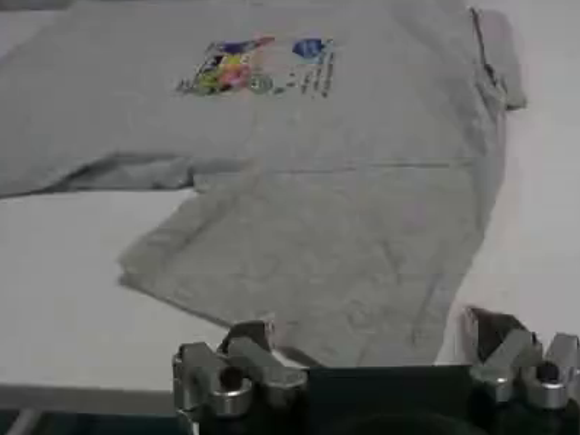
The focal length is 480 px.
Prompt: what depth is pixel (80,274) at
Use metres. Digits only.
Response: 0.273

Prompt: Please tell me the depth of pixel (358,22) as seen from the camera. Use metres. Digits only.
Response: 0.469

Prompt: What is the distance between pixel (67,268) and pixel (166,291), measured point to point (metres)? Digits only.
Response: 0.064

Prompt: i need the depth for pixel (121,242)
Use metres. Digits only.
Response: 0.287

